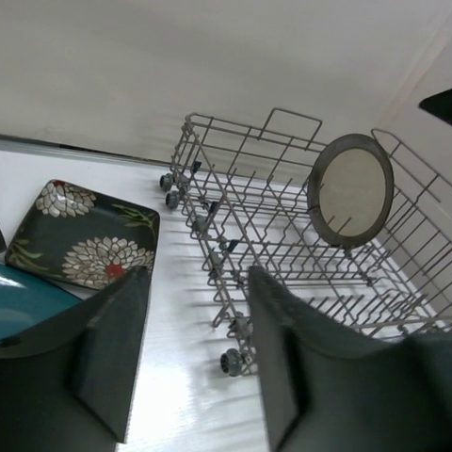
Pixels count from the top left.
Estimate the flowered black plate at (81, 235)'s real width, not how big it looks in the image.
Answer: Around 7.6in
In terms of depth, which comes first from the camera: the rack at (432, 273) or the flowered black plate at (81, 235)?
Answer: The flowered black plate
